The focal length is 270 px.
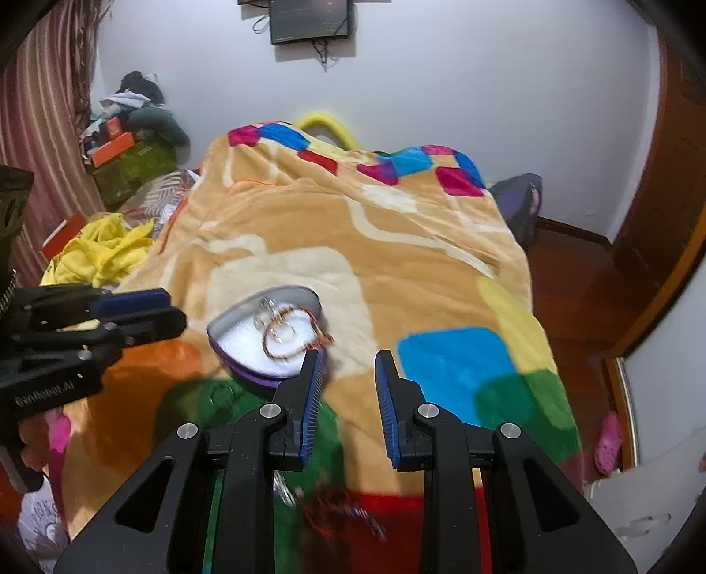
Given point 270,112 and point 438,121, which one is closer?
point 438,121

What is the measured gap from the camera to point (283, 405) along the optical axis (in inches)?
3.24

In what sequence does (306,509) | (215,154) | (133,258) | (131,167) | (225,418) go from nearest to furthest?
(306,509) < (225,418) < (133,258) < (215,154) < (131,167)

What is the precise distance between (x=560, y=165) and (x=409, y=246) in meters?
1.55

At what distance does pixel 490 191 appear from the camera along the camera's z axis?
47.63 inches

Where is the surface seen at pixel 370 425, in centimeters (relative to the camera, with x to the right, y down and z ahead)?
(1.8, 9.1, 17.2)

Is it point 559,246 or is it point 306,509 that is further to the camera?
point 559,246

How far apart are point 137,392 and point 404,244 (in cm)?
31.9

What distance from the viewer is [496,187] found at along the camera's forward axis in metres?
1.19

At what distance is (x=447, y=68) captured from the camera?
0.90 m

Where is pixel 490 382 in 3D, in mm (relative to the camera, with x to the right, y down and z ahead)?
(121, 74, 193)

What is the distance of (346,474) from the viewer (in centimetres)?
14.7

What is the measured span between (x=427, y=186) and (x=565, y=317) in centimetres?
95.2

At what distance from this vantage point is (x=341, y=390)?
0.20m

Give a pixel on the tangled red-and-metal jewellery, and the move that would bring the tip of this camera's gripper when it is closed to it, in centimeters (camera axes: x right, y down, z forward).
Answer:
(348, 515), offset (0.2, 10.1, -0.2)

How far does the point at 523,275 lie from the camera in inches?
16.64

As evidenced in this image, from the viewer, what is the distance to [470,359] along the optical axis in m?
0.21

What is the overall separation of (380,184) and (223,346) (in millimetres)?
551
